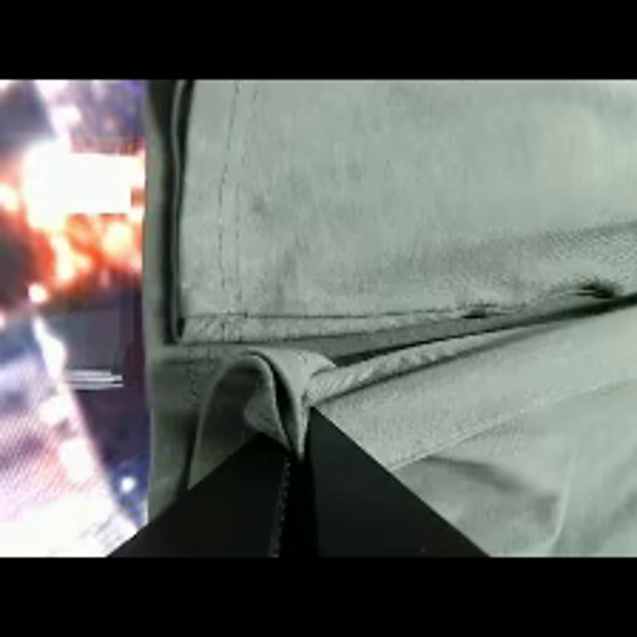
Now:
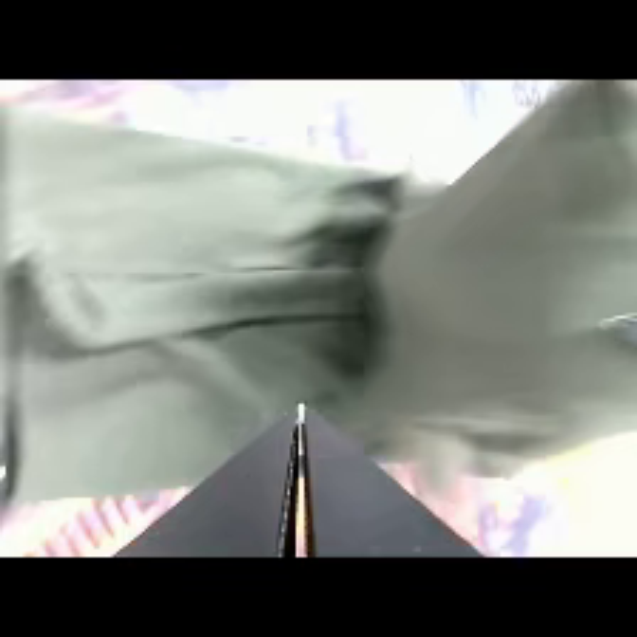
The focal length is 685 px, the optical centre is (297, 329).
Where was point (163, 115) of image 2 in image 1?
out of view
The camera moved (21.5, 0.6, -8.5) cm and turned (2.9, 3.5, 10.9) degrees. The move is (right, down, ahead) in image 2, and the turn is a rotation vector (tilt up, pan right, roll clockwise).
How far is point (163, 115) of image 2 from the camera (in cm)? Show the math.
Same point in image 1: out of view, so can't triangulate
Depth ≈ 40.6 cm
